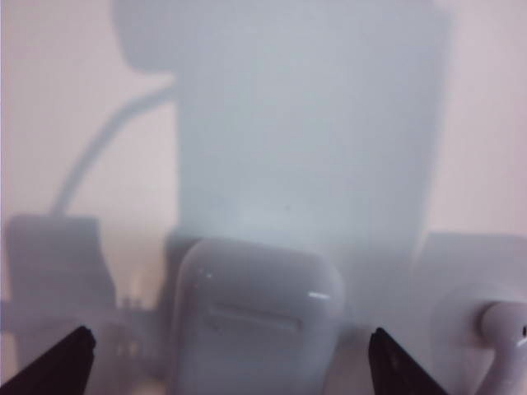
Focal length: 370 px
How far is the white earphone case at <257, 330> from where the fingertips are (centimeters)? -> 0.8
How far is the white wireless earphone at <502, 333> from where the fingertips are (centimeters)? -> 7.5
